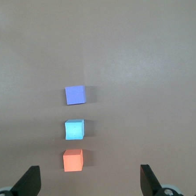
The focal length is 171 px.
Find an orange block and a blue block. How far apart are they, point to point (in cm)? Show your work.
Orange block: at (73, 160), depth ≈ 60.6 cm
Blue block: at (74, 129), depth ≈ 59.3 cm
Difference across the image ≈ 11.2 cm
Depth difference = 60.6 - 59.3 = 1.3 cm
Straight-line distance = √(difference across the image² + depth difference²) = √(11.2² + 1.3²) = 11.3 cm
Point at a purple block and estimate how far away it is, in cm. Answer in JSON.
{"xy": [74, 94], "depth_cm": 57.6}
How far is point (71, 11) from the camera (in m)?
0.603
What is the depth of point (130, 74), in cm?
62.5
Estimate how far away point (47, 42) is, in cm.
61.7
